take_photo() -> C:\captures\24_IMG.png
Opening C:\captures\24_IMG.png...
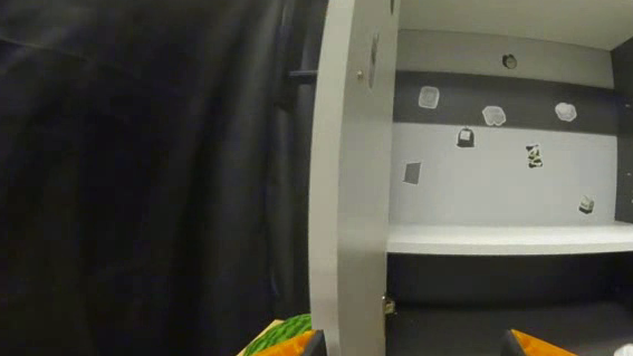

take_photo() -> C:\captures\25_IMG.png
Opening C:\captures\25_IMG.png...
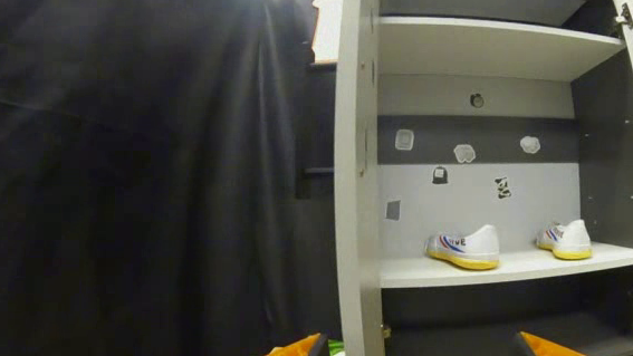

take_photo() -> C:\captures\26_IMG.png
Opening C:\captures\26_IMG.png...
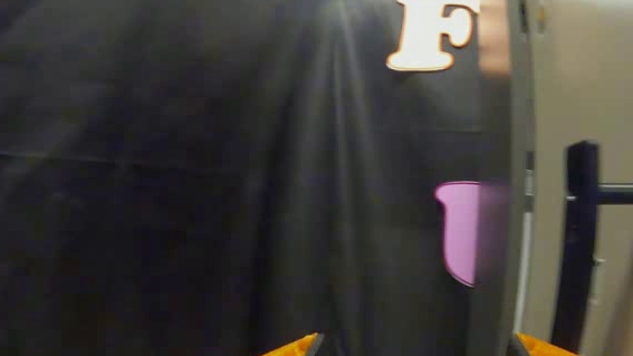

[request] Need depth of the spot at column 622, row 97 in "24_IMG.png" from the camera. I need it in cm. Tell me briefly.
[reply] 52 cm or so.
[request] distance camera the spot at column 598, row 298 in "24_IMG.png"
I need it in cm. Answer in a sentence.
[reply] I'd say 50 cm.
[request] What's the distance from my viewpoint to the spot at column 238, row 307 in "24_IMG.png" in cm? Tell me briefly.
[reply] Around 96 cm.
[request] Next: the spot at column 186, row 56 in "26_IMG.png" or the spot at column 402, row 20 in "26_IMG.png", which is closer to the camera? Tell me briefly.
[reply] Should be the spot at column 186, row 56 in "26_IMG.png".
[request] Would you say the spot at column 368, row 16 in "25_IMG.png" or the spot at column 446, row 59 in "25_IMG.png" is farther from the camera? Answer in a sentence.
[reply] The spot at column 446, row 59 in "25_IMG.png" is further away.
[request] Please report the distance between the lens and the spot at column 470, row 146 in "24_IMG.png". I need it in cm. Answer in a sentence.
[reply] Its depth is about 63 cm.
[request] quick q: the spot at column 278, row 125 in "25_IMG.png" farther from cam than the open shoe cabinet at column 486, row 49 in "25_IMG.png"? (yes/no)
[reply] yes
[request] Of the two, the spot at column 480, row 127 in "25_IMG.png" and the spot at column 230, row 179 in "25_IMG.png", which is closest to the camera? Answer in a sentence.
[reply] The nearer one is the spot at column 480, row 127 in "25_IMG.png".
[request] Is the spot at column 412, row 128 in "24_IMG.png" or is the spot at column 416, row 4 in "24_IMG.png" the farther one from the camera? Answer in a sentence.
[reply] The spot at column 412, row 128 in "24_IMG.png" is more distant.
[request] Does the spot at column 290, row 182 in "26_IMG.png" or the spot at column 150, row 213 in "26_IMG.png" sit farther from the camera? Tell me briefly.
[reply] Looks like the spot at column 290, row 182 in "26_IMG.png".
